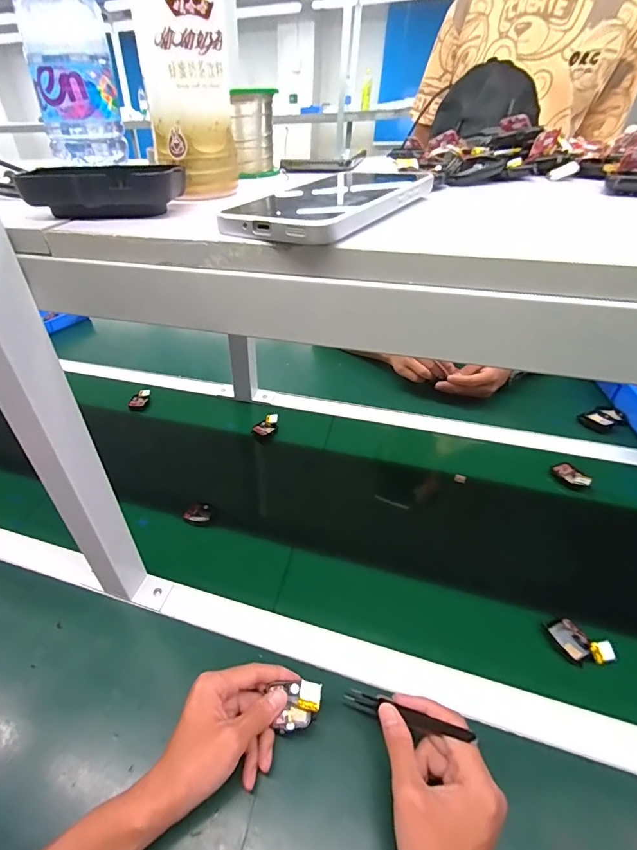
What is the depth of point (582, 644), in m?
0.433
